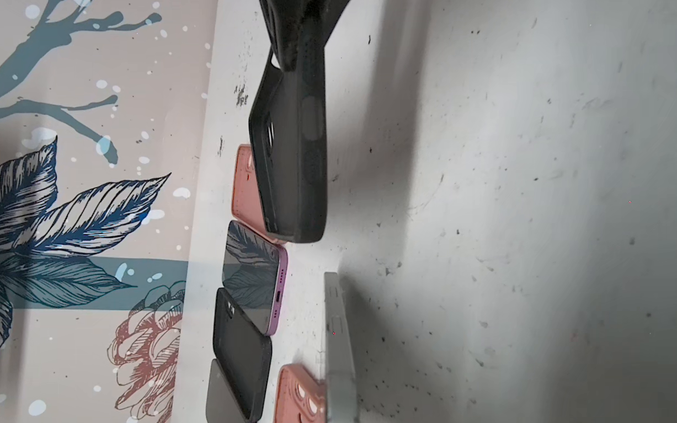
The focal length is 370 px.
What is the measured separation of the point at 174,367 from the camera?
665 mm

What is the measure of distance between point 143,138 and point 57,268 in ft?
0.773

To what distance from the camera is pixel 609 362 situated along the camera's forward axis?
0.103m

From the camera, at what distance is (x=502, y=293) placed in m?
0.135

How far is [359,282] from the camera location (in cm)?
21.1

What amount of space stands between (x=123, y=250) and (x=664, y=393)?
27.34 inches

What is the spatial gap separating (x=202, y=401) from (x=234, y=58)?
43.0 centimetres

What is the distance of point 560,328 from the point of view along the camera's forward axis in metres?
0.116

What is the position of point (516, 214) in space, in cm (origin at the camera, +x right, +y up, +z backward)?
(6.4, -0.1, -13.5)

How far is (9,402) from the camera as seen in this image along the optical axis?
1.821 ft

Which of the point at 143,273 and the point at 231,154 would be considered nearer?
the point at 231,154

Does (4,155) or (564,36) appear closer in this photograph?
(564,36)

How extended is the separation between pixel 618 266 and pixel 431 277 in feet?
0.236

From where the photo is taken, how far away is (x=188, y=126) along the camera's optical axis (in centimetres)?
66.4

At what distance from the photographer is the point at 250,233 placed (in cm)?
35.8

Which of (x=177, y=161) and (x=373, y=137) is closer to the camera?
(x=373, y=137)

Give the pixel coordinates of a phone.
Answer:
[337,359]

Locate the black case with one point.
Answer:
[297, 169]

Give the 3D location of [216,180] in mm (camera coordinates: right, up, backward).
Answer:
(-175, 40, -540)
